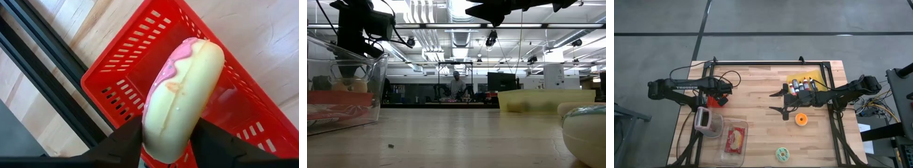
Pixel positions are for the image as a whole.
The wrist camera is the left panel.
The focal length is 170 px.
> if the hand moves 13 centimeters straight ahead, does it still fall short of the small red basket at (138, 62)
no
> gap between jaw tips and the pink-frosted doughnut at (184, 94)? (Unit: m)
0.036 meters
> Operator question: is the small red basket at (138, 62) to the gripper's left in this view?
yes
